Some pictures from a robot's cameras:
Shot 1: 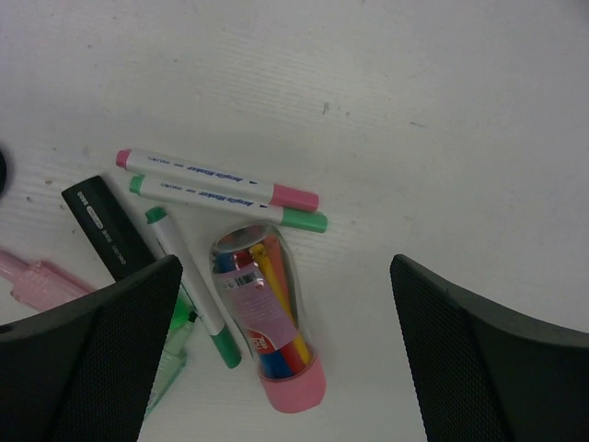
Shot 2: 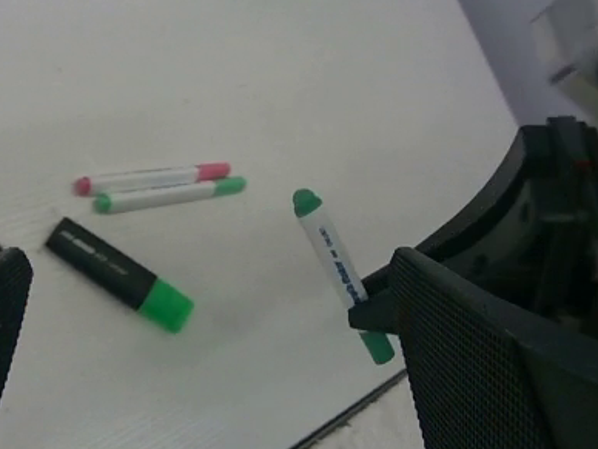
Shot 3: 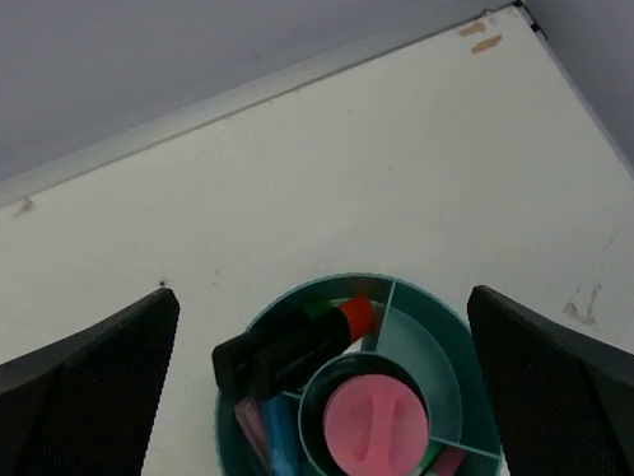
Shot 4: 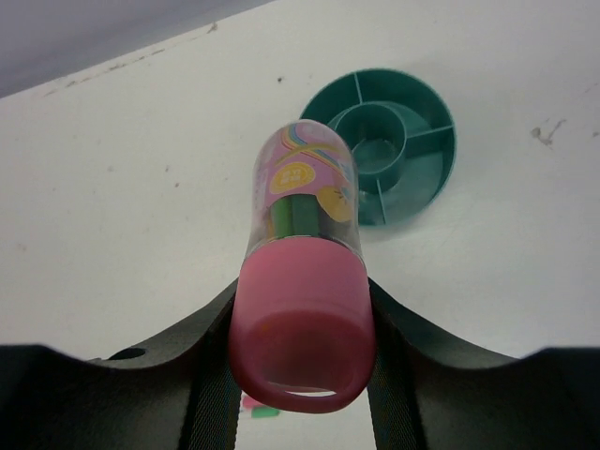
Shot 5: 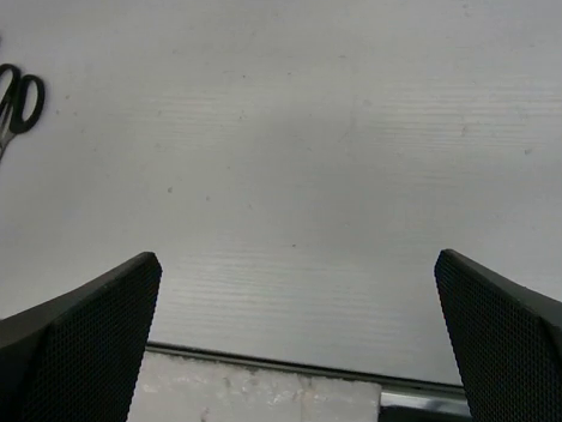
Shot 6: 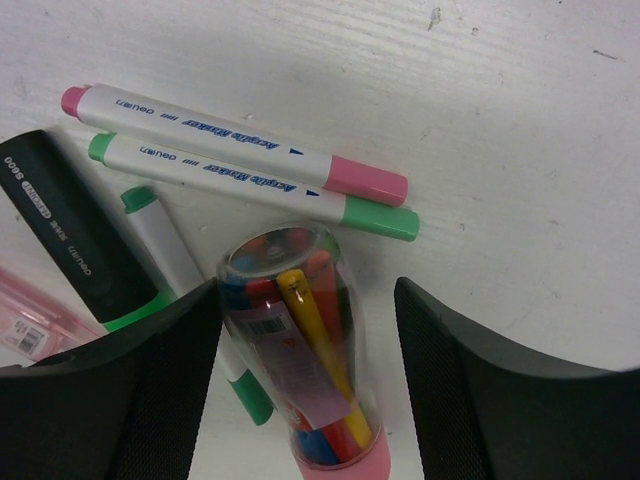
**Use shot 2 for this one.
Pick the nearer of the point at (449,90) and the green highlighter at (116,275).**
green highlighter at (116,275)

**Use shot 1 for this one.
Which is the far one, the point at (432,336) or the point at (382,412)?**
point at (382,412)

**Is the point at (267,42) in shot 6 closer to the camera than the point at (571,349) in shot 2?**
No.

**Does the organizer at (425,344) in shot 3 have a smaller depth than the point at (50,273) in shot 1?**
No.

